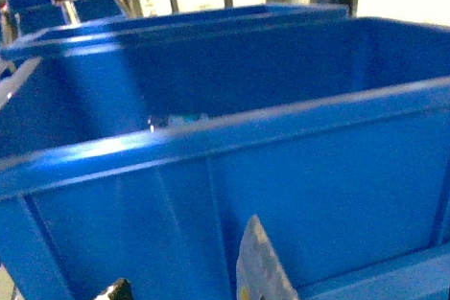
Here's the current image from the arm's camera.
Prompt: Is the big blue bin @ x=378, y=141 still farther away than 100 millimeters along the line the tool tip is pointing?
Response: Yes

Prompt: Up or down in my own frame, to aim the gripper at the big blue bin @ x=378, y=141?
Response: Down

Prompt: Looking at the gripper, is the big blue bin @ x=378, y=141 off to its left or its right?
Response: right

